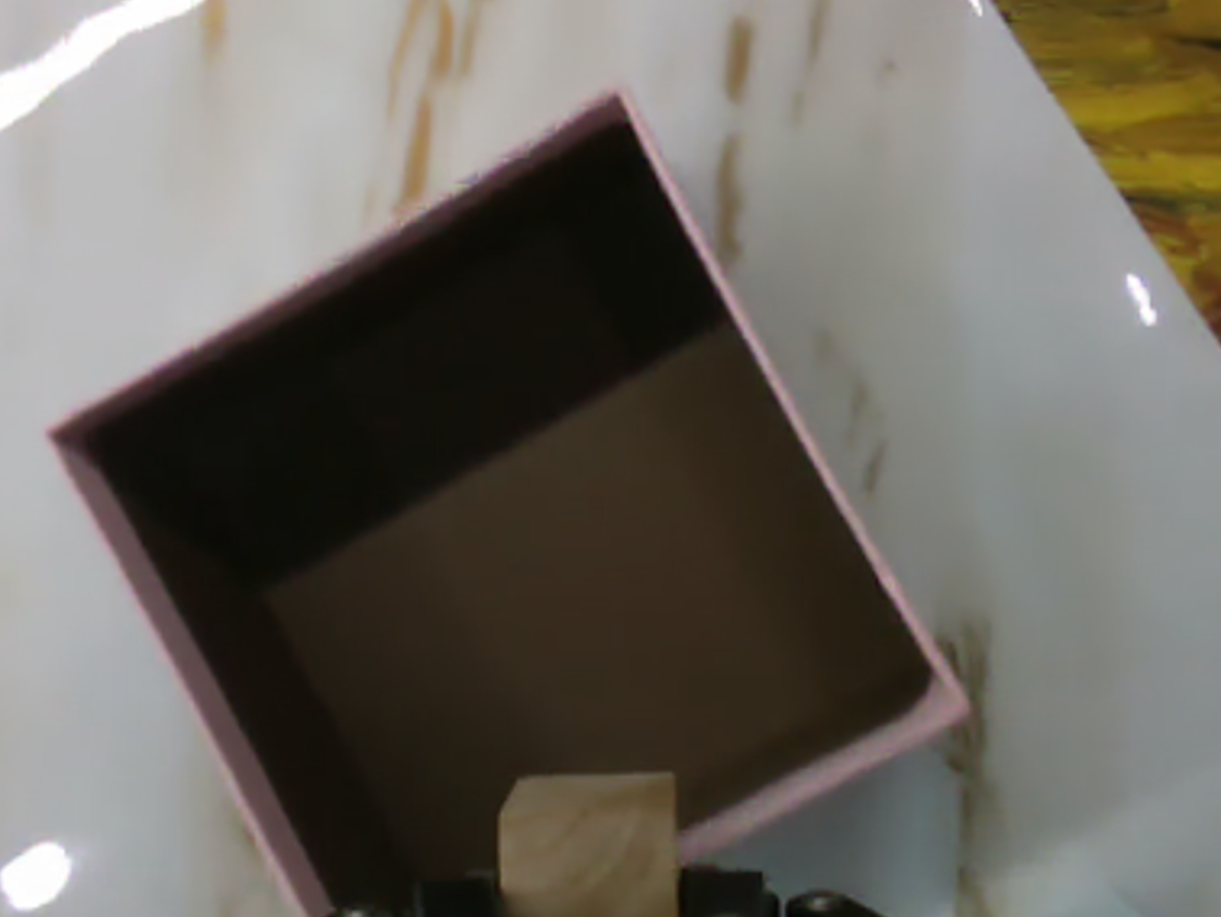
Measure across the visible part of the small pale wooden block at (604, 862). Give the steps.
Actual span ≈ 1.8 cm
Opposite edges: (498, 865), (679, 861)
Span in pixels = sqrt((679 - 498)^2 + (865 - 861)^2) = 181 px
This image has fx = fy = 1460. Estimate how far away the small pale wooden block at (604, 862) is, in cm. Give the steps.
Distance = focal length * actual span / span in pixels = 1460 * 1.8 / 181 = 14.5 cm
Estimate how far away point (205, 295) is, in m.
0.380
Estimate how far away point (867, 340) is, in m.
0.363
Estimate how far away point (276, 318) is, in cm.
31.6
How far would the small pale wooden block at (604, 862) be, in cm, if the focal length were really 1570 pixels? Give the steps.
Distance = focal length * actual span / span in pixels = 1570 * 1.8 / 181 = 15.6 cm
